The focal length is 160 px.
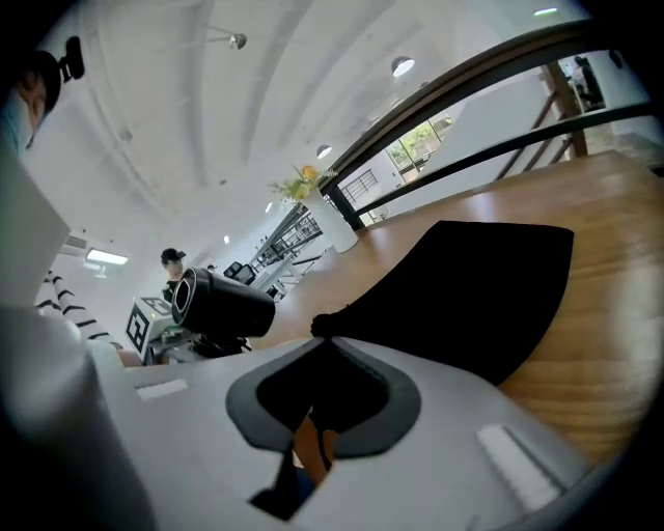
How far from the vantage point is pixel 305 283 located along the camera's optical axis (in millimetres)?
592

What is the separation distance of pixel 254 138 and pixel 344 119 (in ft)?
9.73

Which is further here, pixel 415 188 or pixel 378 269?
pixel 415 188

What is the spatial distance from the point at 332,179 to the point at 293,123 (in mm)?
4408

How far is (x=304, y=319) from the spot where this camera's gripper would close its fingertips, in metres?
0.29

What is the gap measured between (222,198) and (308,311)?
450.1 cm

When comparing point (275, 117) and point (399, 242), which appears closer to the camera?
point (399, 242)

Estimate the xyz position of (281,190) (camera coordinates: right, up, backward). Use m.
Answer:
(-0.166, 0.249, -0.516)

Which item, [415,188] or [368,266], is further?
[415,188]

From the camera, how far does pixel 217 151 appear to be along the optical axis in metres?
2.68

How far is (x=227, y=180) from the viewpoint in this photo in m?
3.32

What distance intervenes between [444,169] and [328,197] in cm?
53.7

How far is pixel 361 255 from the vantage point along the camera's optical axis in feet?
1.49

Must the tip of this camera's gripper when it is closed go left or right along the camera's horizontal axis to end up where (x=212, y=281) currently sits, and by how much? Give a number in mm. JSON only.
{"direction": "left", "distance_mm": 115}

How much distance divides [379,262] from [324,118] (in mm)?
5440

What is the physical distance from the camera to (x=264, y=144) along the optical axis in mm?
3389

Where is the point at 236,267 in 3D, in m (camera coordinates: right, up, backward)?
(-1.660, -0.111, -2.585)

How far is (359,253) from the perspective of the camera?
1.572ft

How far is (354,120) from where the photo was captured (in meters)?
4.20

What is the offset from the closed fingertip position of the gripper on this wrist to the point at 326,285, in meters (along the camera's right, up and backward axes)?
(-0.001, -0.019, -0.348)

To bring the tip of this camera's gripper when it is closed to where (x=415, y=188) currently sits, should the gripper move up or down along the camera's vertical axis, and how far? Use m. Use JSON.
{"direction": "up", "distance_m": 0.310}

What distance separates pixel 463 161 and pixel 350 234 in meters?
0.44

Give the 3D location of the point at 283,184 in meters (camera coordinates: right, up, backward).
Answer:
(-0.157, 0.267, -0.505)

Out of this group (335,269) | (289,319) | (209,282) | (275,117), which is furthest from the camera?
(275,117)

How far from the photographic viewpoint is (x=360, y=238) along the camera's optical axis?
590mm

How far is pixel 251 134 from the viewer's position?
116.10 inches

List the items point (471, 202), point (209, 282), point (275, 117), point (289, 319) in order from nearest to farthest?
point (209, 282), point (471, 202), point (289, 319), point (275, 117)
